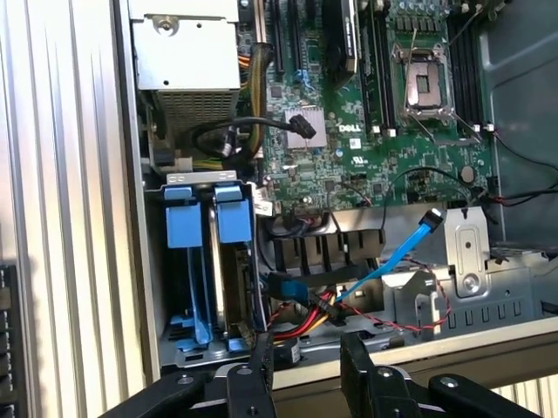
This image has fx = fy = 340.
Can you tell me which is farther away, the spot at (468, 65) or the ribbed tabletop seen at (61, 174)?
The spot at (468, 65) lies farther out.
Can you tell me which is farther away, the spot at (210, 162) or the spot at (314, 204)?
The spot at (314, 204) lies farther out.
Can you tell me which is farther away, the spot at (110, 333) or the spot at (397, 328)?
The spot at (110, 333) lies farther out.
